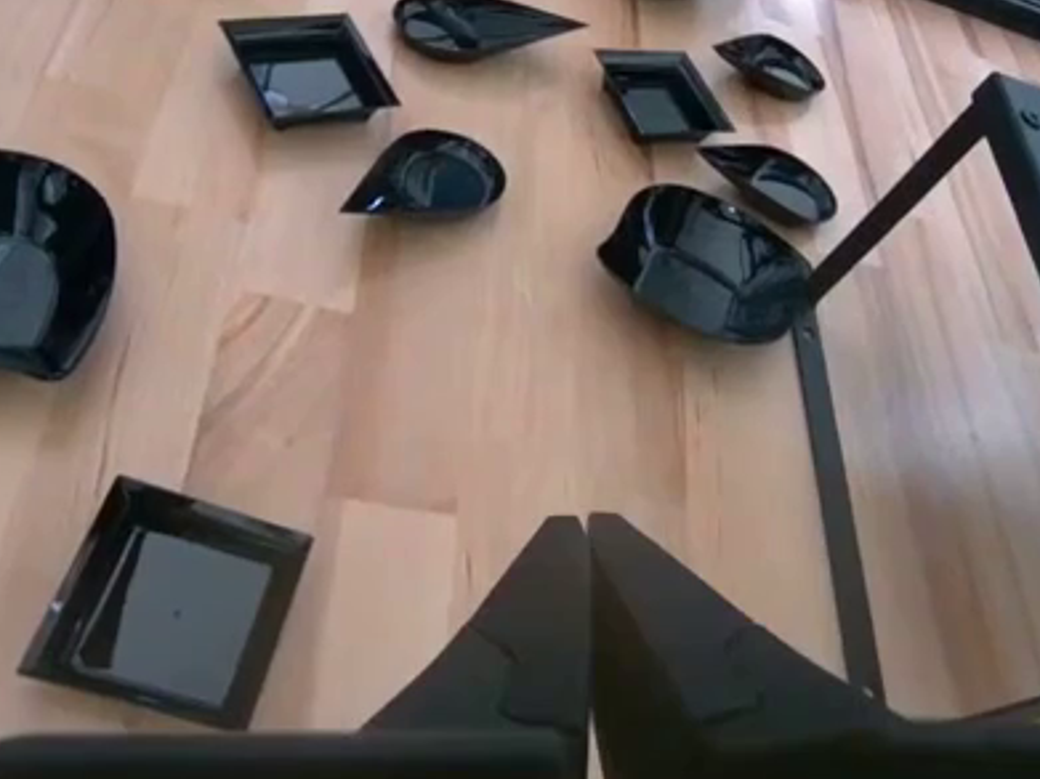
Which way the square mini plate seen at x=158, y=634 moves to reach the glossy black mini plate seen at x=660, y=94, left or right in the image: right.
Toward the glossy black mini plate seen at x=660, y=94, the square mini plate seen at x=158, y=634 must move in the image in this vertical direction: up.
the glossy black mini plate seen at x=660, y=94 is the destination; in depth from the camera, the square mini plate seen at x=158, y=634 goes farther
